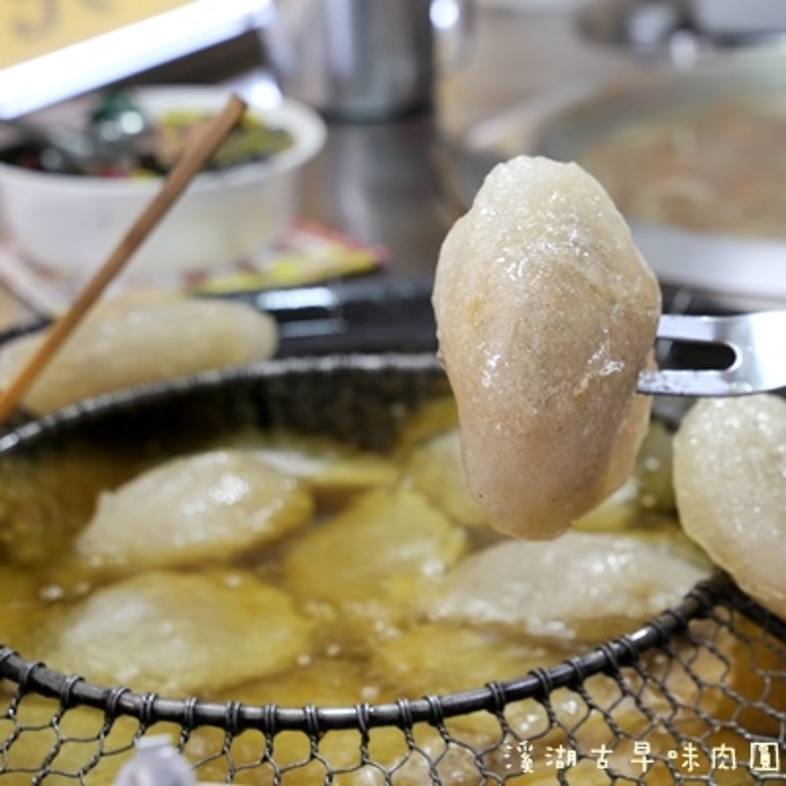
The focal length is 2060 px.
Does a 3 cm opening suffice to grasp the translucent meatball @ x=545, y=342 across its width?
no
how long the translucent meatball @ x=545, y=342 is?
8.3 cm
